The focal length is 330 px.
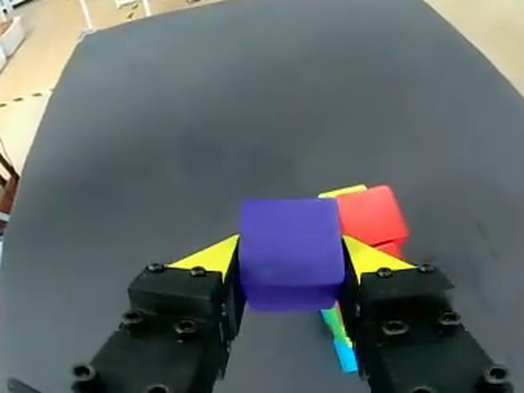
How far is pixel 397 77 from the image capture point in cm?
37.1

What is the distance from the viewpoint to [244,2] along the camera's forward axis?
51.6 centimetres

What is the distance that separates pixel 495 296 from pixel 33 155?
1.773 feet

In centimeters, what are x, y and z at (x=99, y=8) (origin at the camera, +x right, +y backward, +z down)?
(-158.1, -239.5, -161.2)

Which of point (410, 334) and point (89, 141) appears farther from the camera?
point (89, 141)

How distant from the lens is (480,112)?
1.065 ft

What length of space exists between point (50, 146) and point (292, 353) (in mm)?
378

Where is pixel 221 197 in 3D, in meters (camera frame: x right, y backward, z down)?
(-0.038, -0.308, 0.001)

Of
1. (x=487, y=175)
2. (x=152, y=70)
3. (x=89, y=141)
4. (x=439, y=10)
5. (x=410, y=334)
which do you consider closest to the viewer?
(x=410, y=334)

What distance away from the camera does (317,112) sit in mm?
353

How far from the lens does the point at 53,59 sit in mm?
1982

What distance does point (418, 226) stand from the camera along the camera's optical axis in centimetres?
26.6

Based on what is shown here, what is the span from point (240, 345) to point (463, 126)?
1.058 feet

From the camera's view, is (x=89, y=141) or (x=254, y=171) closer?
(x=254, y=171)

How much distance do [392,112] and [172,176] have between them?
25.0 centimetres

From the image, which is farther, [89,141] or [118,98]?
[118,98]

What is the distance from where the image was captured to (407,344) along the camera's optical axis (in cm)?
6.5

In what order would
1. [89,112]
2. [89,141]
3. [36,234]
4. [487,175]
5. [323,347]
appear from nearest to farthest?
1. [323,347]
2. [487,175]
3. [36,234]
4. [89,141]
5. [89,112]

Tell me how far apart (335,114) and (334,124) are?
0.01 metres

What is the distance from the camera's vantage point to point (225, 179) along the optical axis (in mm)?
319

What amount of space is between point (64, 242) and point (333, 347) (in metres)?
0.27

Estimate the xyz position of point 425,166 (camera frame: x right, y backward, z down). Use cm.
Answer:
(16.3, -29.7, -2.5)

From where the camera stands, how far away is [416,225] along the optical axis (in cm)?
26.8
